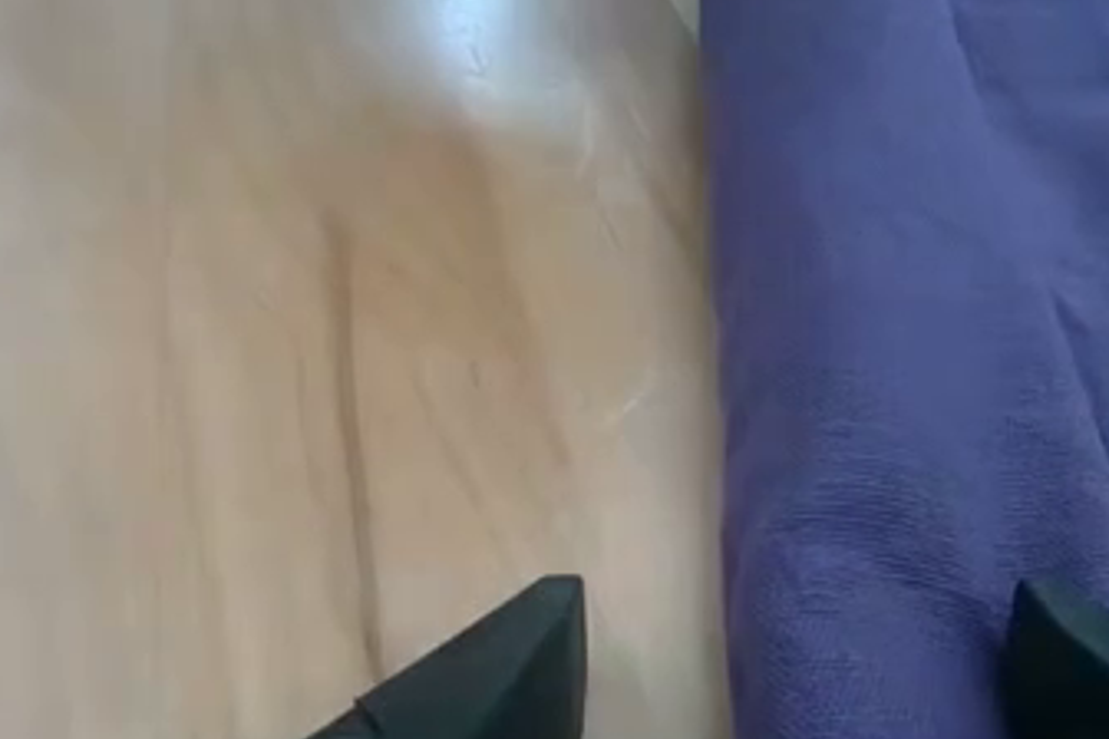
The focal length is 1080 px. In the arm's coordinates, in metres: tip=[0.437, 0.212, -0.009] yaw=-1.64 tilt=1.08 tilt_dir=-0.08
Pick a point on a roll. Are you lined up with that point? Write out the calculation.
Roll: pixel (853, 463)
Spot straight below the gripper: (810, 613)
Gap right in the picture ≈ 0.006 m
Gap up in the picture ≈ 0.017 m
Picture right, in the arm's axes = (cos(yaw), sin(yaw)) = (cos(-1.64), sin(-1.64)) = (-0.069, -0.998)
Picture up, in the arm's axes = (-sin(yaw), cos(yaw)) = (0.998, -0.069)
Move = gap right × picture right + gap up × picture up = 0.006 × (-0.069, -0.998) + 0.017 × (0.998, -0.069) = (0.017, -0.007) m
Goal = tip + move = (0.437, 0.212) + (0.017, -0.007) = (0.454, 0.205) m
Length of the move = √(0.017² + (-0.007)²) = 0.018 m
Lined up (within 0.02 m)? 0.018 < 0.02, so yes
